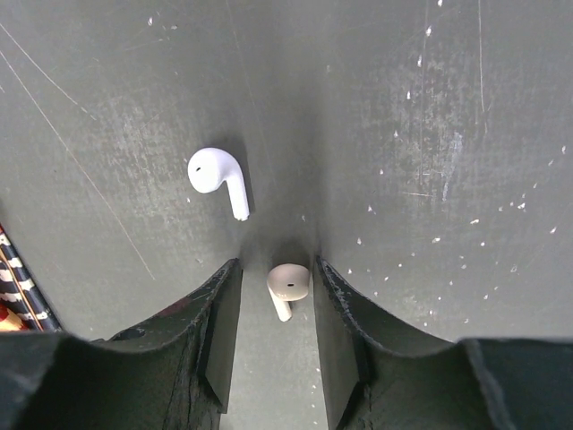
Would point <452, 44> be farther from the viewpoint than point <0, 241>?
No

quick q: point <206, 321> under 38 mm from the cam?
No

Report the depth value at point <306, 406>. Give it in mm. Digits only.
193

